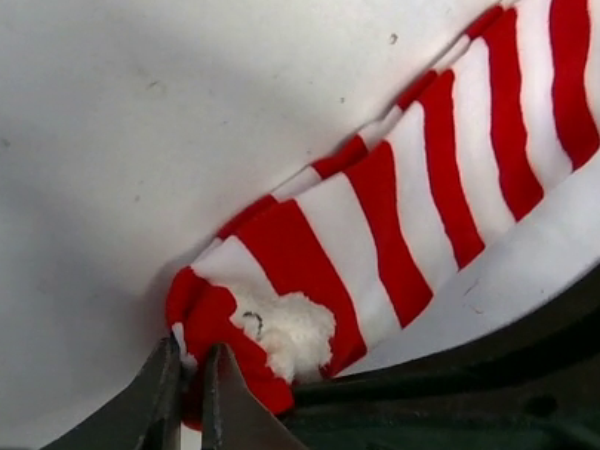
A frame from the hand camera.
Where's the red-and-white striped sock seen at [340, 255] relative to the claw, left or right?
Right.
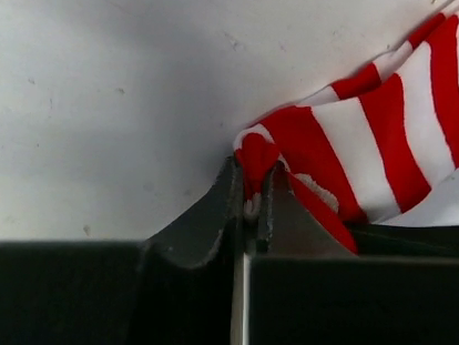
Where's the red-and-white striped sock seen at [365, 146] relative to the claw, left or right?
Right.
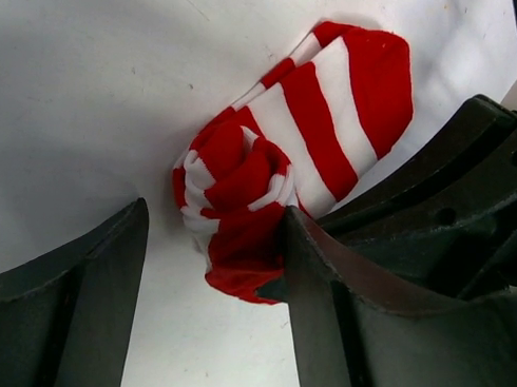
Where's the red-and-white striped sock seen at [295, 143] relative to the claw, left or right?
Right.
